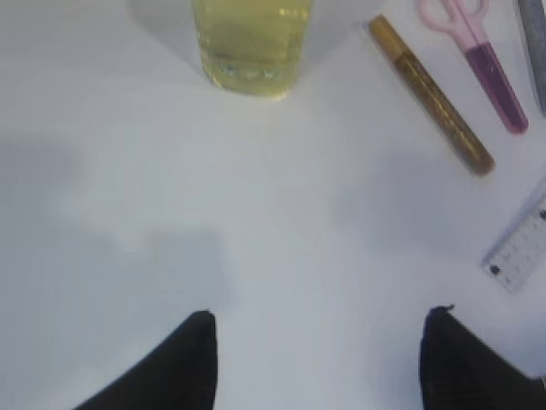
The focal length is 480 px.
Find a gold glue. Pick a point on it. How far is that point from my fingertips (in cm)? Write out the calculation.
Where the fingertips would meet: at (319, 343), depth ≈ 12.0 cm
Gold glue: at (430, 93), depth ≈ 31.4 cm
Forward = object depth − fingertip depth = 31.4 − 12.0 = 19.4 cm
Right of the fingertips ≈ 7.6 cm
Down from the fingertips ≈ -11.3 cm
Total distance = √(forward² + right² + down²) = √(19.4² + 7.6² + (-11.3)²) = 23.7 cm
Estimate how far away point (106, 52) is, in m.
0.300
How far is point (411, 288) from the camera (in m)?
0.301
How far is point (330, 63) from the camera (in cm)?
32.0
